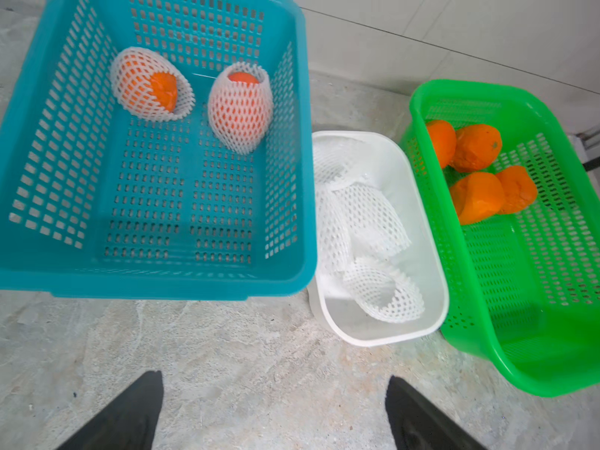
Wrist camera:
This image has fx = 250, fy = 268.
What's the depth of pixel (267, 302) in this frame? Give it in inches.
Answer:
11.7 in
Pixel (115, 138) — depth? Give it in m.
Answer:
0.298 m
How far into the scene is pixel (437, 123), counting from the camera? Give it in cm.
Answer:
39.0 cm
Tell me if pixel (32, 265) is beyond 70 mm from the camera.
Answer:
Yep
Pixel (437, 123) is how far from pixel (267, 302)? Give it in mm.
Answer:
339 mm
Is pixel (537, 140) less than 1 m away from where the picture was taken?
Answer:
Yep
